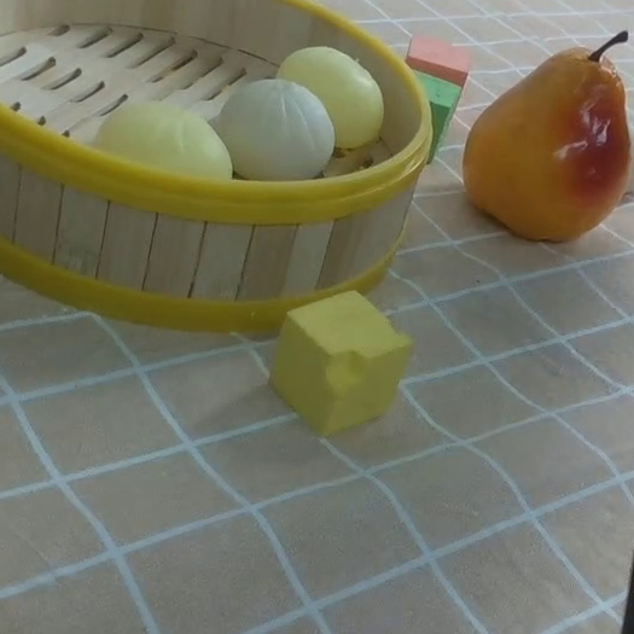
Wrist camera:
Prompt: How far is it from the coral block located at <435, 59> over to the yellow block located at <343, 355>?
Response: 28.4 centimetres

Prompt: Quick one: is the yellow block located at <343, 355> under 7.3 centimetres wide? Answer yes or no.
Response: yes

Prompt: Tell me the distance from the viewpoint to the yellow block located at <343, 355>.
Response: 38.7 centimetres

